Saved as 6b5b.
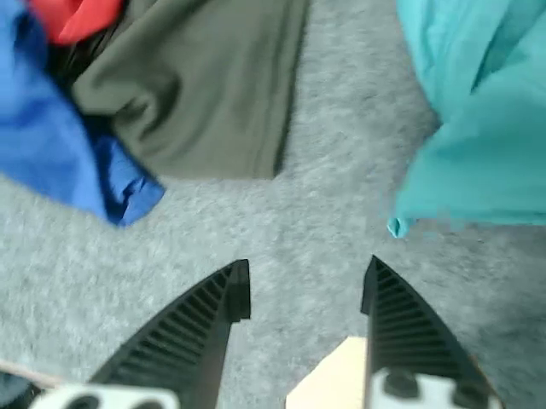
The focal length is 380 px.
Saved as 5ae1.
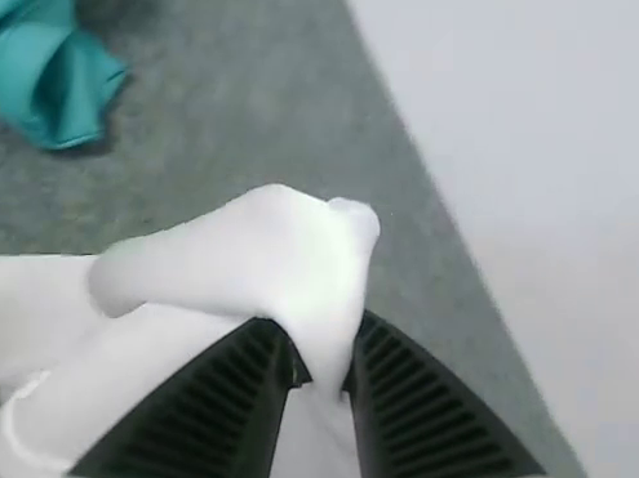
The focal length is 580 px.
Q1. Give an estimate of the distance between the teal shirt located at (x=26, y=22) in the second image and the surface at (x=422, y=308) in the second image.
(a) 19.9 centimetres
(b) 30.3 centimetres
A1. b

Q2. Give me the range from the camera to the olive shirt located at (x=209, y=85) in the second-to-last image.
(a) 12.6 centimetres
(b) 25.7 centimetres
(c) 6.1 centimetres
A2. b

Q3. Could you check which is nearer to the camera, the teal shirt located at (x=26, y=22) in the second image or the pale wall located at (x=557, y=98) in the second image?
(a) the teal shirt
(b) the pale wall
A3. a

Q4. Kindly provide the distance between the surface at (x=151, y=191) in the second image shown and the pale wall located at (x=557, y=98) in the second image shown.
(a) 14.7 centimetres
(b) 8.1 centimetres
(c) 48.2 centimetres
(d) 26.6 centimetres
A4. d

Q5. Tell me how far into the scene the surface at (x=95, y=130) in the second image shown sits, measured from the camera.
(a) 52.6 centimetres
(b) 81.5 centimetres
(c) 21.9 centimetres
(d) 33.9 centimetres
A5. d

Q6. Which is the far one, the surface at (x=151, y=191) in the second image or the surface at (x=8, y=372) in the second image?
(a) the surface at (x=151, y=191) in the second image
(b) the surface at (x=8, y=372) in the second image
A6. a

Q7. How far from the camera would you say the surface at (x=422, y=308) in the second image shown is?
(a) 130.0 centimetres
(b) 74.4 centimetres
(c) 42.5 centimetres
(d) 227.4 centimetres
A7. c

